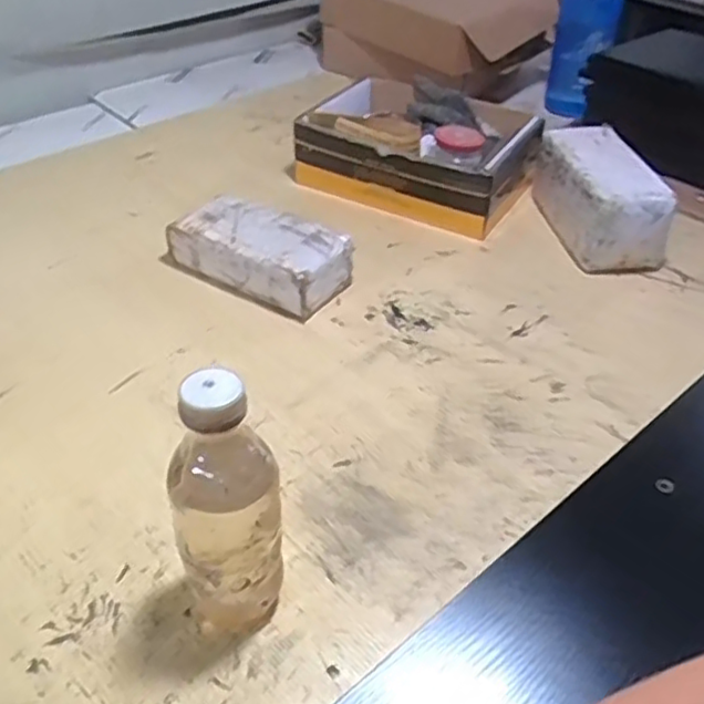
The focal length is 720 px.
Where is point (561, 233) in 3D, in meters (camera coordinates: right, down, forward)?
(0.294, -0.167, 1.006)

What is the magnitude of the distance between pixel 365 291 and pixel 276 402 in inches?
8.92

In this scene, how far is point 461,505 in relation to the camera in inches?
24.67

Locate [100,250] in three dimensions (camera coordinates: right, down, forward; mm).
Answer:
(-334, -134, 954)

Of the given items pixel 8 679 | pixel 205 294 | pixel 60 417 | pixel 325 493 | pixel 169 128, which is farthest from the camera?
pixel 169 128

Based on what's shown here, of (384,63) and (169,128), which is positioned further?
(384,63)

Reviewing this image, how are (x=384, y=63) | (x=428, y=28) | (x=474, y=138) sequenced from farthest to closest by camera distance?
(x=384, y=63), (x=428, y=28), (x=474, y=138)

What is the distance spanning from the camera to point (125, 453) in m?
0.669

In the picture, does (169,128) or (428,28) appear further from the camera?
(428,28)

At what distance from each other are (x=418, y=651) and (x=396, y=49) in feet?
4.087

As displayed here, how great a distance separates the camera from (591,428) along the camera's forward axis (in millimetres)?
705

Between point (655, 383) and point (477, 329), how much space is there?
7.92 inches

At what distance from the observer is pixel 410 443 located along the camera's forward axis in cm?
69.0

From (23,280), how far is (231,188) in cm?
34.7

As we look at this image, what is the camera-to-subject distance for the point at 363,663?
0.514m

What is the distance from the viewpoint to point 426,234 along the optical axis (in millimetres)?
1013

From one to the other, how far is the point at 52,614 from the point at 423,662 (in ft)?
0.929

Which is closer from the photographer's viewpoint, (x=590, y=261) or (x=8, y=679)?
(x=8, y=679)

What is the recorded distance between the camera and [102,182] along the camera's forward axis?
110.7 centimetres

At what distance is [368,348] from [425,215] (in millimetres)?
309

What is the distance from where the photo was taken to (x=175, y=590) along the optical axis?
55.7 centimetres

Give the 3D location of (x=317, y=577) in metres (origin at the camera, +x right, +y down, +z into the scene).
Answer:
(-0.028, 0.179, 0.570)

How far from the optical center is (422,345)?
80.7 centimetres
